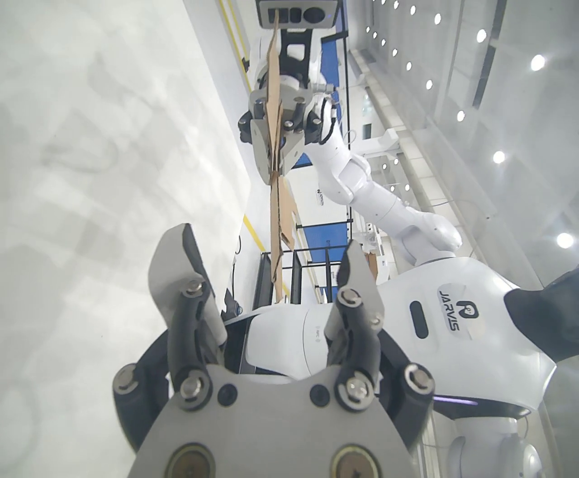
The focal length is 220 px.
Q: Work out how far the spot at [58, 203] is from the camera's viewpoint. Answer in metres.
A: 0.193 m.
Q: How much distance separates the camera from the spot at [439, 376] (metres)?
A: 0.344 m.
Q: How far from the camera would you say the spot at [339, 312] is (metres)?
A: 0.088 m.
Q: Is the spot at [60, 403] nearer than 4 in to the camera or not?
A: No.
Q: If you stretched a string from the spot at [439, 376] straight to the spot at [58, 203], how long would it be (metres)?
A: 0.569 m.
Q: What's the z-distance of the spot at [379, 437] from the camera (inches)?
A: 2.0 in.
